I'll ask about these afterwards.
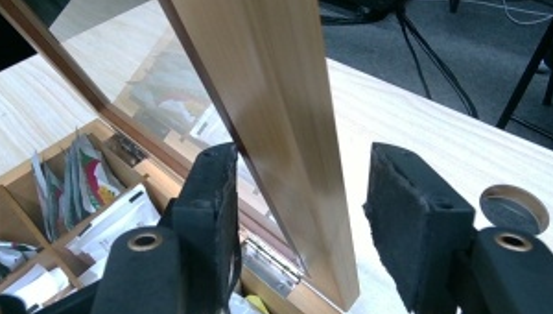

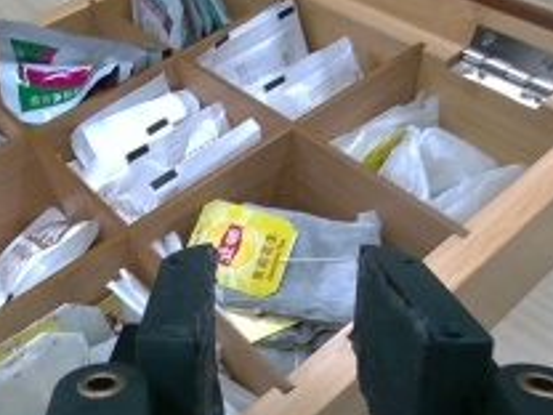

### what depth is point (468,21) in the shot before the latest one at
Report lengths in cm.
169.0

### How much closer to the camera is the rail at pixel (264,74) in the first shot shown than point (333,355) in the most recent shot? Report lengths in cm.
7.8

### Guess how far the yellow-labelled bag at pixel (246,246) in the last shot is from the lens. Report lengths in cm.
18.4

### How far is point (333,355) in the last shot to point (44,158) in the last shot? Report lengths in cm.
13.2

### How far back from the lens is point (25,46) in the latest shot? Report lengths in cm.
24.9

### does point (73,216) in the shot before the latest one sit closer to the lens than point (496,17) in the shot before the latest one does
Yes

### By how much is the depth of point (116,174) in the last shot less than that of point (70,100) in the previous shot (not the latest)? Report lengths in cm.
23.4

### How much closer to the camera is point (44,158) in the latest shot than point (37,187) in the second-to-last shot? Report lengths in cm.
5.1

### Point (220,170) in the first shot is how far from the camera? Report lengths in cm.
8.4

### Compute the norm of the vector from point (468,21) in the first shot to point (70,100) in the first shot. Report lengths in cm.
170.7

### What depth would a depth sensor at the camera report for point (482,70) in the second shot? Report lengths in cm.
22.8

